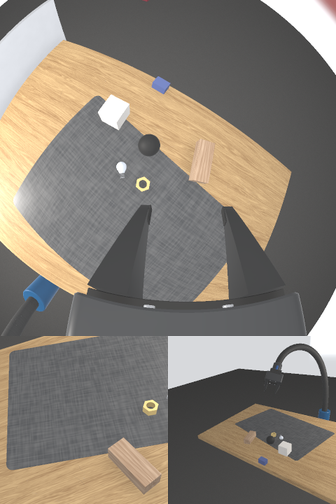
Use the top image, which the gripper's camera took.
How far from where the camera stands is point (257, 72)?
144.1cm

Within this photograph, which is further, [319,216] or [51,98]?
[319,216]

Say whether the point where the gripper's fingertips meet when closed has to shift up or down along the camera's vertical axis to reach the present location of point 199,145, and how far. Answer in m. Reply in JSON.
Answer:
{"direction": "up", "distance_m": 0.090}

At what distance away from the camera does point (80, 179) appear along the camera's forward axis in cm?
38.7

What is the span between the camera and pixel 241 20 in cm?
155.9

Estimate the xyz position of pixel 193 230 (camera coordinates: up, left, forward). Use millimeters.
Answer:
(-168, -67, 426)

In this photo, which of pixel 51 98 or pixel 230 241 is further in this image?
pixel 51 98

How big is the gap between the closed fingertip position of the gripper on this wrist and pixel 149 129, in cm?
34.3

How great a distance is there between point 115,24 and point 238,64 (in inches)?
53.76

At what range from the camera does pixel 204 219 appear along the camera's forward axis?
1.428 ft

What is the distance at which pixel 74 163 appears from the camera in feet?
1.273

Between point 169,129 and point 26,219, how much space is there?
1.612 ft

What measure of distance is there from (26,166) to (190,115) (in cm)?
50.0

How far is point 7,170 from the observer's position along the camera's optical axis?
0.342 m

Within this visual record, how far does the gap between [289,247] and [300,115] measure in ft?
5.199

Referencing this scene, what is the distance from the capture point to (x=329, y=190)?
153.1 cm

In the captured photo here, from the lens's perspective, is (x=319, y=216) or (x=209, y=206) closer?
(x=209, y=206)

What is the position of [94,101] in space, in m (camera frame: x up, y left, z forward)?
(0.183, 0.208, 0.413)

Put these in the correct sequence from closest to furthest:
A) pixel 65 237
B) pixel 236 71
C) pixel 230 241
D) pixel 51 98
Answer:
pixel 230 241 → pixel 65 237 → pixel 51 98 → pixel 236 71

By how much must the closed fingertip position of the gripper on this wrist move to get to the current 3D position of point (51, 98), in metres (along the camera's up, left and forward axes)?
(0.234, 0.368, 0.264)

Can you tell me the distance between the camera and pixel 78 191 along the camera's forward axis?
0.383m

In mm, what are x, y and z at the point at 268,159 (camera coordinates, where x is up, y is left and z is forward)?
(28, -344, 499)

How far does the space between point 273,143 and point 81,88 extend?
5.193 feet

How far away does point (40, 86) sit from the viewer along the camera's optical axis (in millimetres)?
383

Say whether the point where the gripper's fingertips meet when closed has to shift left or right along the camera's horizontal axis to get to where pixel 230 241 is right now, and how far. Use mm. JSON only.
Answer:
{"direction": "right", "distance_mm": 26}

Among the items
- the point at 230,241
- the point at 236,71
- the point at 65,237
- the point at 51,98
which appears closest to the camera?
the point at 230,241

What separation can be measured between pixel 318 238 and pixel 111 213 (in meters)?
2.477
